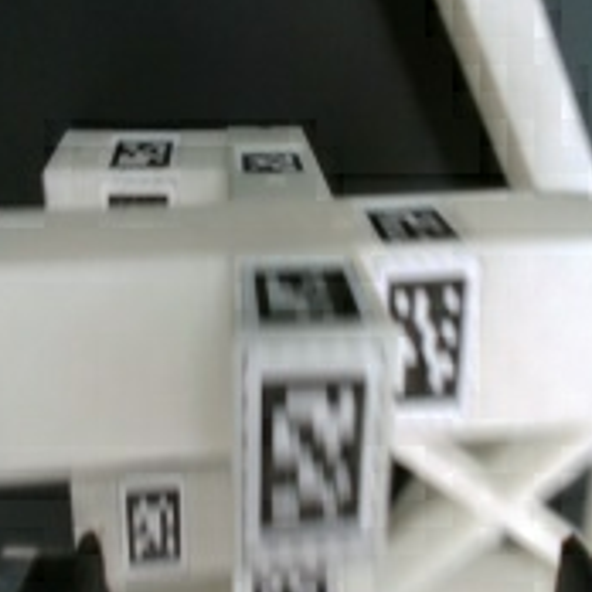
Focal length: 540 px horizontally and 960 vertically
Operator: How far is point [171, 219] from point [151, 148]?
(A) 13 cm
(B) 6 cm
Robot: (B) 6 cm
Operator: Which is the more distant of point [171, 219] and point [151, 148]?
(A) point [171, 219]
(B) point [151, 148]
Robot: (B) point [151, 148]
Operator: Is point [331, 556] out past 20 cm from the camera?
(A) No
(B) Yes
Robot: (A) No
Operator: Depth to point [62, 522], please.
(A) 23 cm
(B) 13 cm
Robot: (A) 23 cm
